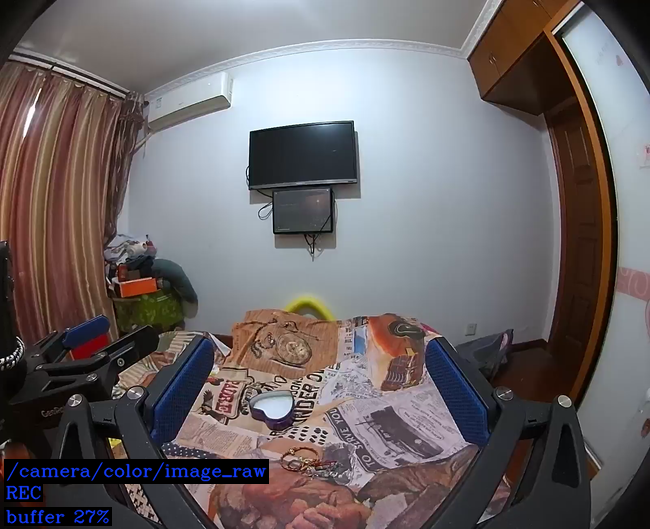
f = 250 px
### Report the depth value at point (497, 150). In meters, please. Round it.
1.4

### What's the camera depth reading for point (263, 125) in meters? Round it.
1.6

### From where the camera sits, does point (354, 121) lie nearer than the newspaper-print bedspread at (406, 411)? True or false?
false

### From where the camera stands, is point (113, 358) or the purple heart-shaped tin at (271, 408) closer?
point (113, 358)

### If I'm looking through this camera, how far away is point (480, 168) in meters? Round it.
1.4

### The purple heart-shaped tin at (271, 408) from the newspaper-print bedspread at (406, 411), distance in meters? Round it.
0.3

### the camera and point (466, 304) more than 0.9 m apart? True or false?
true

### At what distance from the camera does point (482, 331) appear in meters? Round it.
1.6

